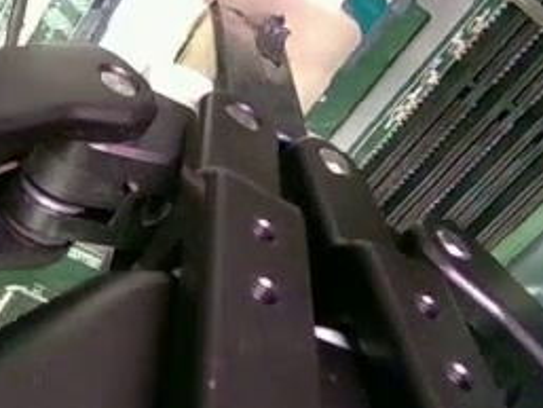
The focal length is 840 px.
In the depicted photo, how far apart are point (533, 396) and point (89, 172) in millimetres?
62

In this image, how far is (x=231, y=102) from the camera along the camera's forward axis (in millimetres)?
122

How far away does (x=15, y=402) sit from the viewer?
0.065 m

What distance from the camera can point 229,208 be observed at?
93 mm

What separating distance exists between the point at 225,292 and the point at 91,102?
0.115 feet

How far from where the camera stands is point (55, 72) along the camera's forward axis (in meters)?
0.103

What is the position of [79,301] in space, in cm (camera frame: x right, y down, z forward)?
(-1.8, 0.9, 7.9)

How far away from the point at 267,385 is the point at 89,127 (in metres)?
0.044

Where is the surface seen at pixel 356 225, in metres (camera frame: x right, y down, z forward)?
(0.011, 0.003, 0.112)

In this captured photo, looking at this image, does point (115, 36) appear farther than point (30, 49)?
Yes

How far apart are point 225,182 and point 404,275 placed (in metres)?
0.024

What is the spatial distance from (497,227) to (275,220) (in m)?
0.114

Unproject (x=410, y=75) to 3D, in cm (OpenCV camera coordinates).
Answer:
(2.8, -2.7, 17.4)

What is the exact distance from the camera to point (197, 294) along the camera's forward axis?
0.080m

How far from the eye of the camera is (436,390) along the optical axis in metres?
0.084

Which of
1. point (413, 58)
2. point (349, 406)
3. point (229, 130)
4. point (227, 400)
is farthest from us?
point (413, 58)

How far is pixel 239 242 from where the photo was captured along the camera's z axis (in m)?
0.088

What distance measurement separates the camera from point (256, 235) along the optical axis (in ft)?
0.306

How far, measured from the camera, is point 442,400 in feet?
0.274

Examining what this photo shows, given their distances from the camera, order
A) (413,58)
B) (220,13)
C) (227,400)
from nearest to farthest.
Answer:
(227,400) → (220,13) → (413,58)

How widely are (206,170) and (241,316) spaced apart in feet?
0.088

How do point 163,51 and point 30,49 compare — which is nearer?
point 30,49

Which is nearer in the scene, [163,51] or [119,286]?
[119,286]
